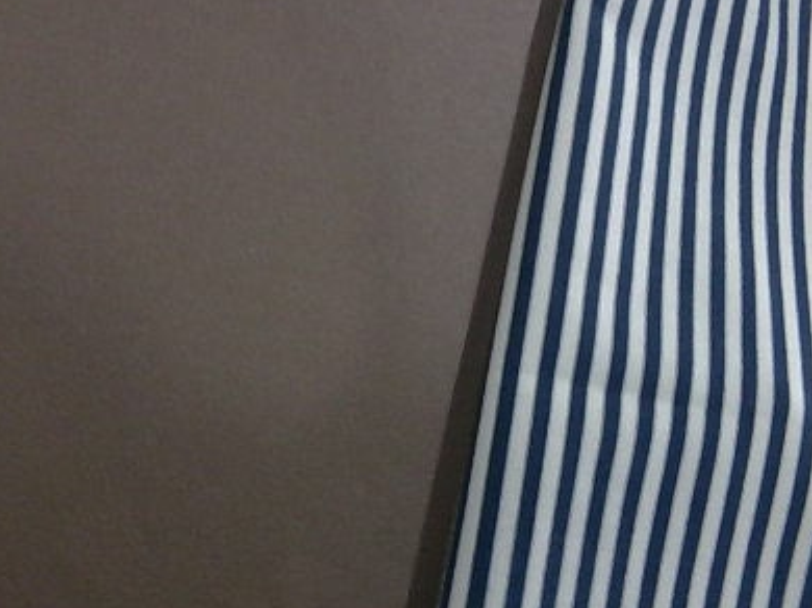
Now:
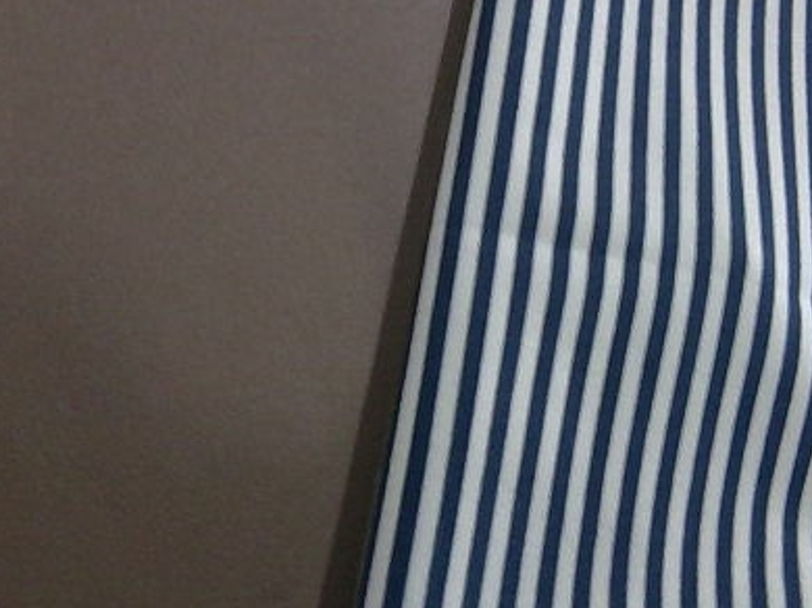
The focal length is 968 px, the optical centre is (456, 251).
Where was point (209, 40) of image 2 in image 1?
[280, 197]
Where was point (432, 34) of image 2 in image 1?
[489, 185]
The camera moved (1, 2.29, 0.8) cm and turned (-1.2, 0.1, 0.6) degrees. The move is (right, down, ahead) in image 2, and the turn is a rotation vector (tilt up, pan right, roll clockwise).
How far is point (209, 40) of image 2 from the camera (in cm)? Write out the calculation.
In image 1: (280, 197)
Lens distortion: small
Without the rotation = (280, 197) rotated by (1.2, -0.1, -0.6) degrees = (277, 178)
Shift in y = 178 − 40 = 138 px
Pixels from centre = 178 − 251 = -73 px
Depth = (focal length × move down − pixels from centre × move ahead) / shift = (968 × 2.29 − (-73) × 0.8) / 138 = (2216.72 − (-58.4)) / 138 = 2275.12 / 138 = 16.5 cm
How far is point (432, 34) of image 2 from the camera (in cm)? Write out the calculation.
In image 1: (489, 185)
Lens distortion: small
Without the rotation = (489, 185) rotated by (1.2, -0.1, -0.6) degrees = (487, 164)
Shift in y = 164 − 34 = 130 px
Pixels from centre = 164 − 251 = -87 px
Depth = (focal length × move down − pixels from centre × move ahead) / shift = (968 × 2.29 − (-87) × 0.8) / 130 = (2216.72 − (-69.6)) / 130 = 2286.32 / 130 = 17.6 cm
